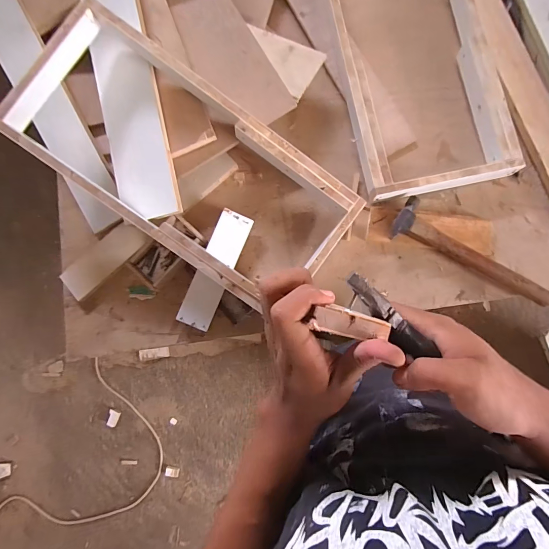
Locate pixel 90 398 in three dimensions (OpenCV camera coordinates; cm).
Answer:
(-75.3, 50.7, 137.2)

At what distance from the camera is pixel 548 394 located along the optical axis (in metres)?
0.254

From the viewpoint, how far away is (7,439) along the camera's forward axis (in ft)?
4.342

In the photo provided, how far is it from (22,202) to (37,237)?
15.8 cm

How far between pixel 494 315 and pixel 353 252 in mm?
959

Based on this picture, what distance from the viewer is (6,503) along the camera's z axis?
1296 mm

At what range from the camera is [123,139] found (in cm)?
64.3

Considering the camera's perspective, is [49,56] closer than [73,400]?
Yes

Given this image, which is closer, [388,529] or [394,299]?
[388,529]

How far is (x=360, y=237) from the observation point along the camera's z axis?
678 millimetres

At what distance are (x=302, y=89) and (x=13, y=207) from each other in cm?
137.0

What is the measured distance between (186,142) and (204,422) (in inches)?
43.60

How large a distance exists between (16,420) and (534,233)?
1798 mm

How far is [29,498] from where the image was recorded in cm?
130.3

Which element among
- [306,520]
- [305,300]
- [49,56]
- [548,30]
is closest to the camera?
[305,300]

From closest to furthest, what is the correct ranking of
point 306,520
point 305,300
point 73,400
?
point 305,300 < point 306,520 < point 73,400

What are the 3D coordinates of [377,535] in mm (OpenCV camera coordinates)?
(75, 189, 243)

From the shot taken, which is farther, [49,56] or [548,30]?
[548,30]

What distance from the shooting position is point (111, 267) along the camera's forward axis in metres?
0.687

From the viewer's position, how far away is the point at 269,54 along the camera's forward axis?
0.646 meters

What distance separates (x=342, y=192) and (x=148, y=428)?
123.4 centimetres

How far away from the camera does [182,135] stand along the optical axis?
637 mm

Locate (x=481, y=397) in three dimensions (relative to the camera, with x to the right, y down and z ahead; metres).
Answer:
(0.143, 0.085, 0.231)
